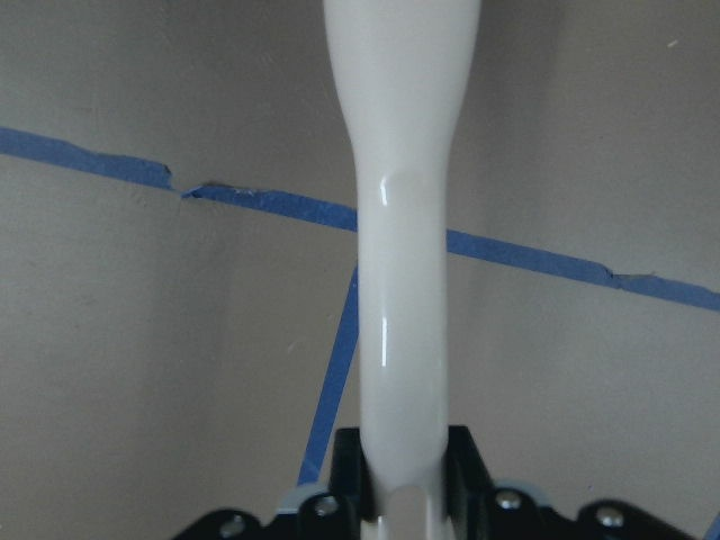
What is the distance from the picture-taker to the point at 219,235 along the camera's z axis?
21.2cm

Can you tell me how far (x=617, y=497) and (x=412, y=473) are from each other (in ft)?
0.640

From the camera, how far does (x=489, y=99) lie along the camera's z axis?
19.9 cm

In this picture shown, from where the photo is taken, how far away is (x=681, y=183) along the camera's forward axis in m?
0.217

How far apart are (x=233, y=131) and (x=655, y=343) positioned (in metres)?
0.212

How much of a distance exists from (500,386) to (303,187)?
0.432 feet

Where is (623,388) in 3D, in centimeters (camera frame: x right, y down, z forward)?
(12.5, 6.0, 25.3)

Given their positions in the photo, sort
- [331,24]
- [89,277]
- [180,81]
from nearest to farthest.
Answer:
[331,24] → [180,81] → [89,277]

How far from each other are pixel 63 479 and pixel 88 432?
0.106 feet

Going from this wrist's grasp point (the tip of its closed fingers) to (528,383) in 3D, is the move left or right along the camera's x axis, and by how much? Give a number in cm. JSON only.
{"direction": "right", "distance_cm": 6.6}

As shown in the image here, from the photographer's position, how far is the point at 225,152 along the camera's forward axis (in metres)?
0.201

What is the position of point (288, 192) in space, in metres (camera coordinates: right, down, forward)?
(-0.031, -0.029, 0.208)

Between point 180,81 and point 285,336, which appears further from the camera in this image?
point 285,336

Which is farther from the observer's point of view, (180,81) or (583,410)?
(583,410)

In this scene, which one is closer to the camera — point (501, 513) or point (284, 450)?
point (501, 513)

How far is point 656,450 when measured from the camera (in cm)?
26.9

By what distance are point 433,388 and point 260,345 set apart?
4.33 inches

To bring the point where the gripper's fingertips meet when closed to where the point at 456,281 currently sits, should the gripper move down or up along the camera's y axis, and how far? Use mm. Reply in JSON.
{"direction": "up", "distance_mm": 53}

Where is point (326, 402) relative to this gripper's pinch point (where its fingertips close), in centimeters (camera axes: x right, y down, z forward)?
(-3.0, 0.4, 8.5)

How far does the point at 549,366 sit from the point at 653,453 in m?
0.084

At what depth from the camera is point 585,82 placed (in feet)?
0.654

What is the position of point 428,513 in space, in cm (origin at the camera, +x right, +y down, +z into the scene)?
(1.7, 6.9, 14.5)

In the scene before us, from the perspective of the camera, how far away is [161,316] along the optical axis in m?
0.223

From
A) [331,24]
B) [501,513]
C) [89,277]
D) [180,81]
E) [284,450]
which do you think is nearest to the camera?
[501,513]

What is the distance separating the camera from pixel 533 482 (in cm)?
27.1

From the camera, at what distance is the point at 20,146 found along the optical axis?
19.5cm

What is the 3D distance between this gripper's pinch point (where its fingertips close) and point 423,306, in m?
0.053
